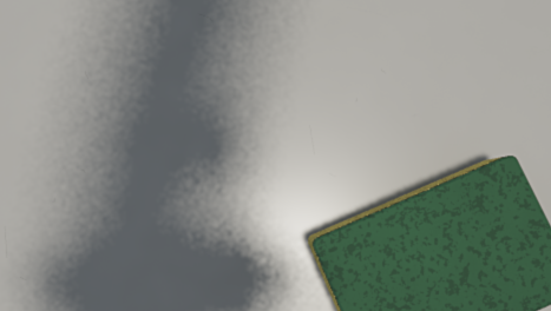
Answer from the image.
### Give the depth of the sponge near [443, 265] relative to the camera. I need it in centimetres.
29.6 centimetres

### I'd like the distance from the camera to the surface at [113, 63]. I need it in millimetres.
330 millimetres

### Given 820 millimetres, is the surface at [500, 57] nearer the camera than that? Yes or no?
yes

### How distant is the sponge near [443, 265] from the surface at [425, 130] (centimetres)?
7.7 centimetres

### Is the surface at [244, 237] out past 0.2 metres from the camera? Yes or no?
yes

